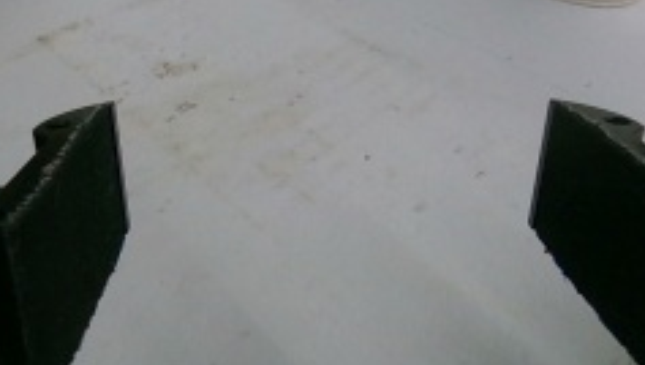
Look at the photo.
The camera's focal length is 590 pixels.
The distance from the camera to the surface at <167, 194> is twenty-two centimetres.
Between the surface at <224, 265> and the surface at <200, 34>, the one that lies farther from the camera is the surface at <200, 34>.
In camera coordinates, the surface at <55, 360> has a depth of eight centimetres.
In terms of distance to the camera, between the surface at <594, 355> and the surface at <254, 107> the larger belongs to the surface at <254, 107>.
